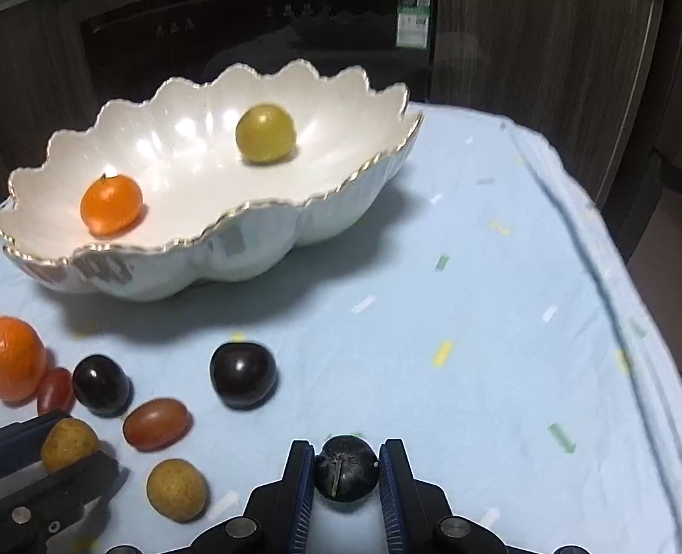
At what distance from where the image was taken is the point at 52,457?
0.109m

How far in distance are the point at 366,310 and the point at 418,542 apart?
130 millimetres

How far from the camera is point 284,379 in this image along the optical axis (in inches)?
6.47

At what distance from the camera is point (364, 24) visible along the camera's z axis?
0.488 metres

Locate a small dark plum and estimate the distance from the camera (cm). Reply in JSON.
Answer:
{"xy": [345, 469], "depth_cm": 11.6}

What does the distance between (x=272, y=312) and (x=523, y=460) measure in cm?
13.3

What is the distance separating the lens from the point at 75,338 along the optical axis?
0.186 m

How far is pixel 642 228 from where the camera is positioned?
0.480 m

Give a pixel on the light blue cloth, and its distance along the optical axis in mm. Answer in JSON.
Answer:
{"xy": [503, 351], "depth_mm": 169}

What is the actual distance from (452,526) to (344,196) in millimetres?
135

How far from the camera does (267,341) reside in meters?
0.181

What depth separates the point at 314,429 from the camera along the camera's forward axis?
0.146 meters

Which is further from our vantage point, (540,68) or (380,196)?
(540,68)

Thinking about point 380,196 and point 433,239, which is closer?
point 433,239

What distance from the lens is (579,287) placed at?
19.8cm

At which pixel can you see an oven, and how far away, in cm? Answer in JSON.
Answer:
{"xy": [263, 27], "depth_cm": 50.8}

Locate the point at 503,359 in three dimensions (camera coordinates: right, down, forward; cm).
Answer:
(7.3, 3.5, 16.6)

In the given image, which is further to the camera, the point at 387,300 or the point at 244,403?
the point at 387,300

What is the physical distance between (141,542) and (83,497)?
0.028m

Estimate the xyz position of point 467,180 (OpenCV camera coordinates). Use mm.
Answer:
(94, -75, 286)
